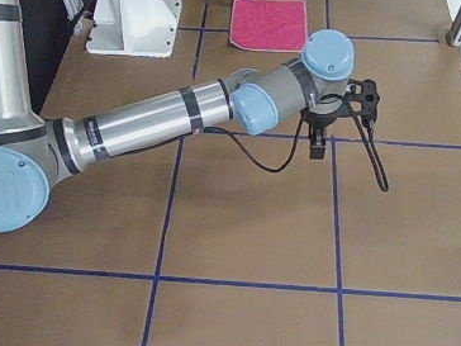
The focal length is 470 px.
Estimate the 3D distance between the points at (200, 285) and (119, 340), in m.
0.19
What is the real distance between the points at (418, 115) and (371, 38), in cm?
31.6
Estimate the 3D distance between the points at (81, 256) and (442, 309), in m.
0.79
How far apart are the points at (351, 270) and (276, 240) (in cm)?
17.7
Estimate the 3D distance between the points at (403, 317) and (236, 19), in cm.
99.2
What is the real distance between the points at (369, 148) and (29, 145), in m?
0.86
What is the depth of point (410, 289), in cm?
100.6
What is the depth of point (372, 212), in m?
1.12
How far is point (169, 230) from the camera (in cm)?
108.5
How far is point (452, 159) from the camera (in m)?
1.20
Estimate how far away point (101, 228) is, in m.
1.09
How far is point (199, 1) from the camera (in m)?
1.56
